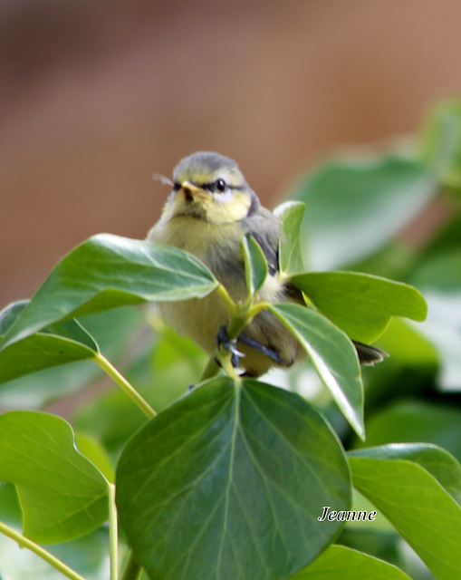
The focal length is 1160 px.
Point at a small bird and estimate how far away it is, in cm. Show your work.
Pixel: (218, 246)
Endpoints: (182, 159), (278, 366)
Apparent size = √((278 − 182)² + (366 − 159)²) = 228 px
Real size ≈ 6.1 cm
Depth = focal length × real size / apparent size = 1160 × 6.1 / 228 = 31.0 cm
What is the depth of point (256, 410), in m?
0.223
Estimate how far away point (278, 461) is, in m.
0.219
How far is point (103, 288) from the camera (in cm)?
21.3
